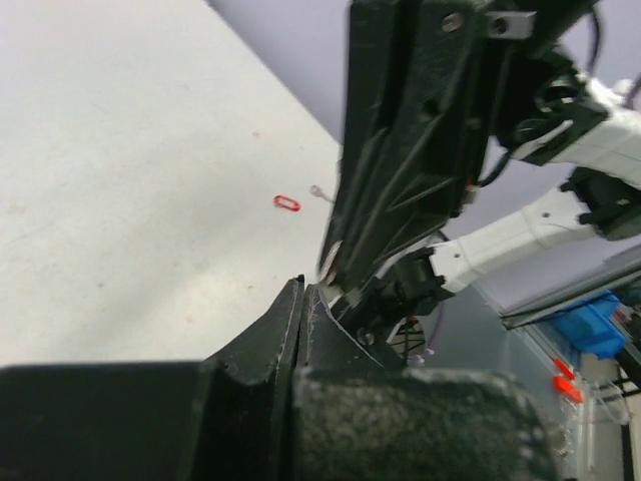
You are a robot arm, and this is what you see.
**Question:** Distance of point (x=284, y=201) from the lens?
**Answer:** 679 millimeters

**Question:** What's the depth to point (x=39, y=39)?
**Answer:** 571 millimeters

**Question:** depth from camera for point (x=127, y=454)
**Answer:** 30 millimeters

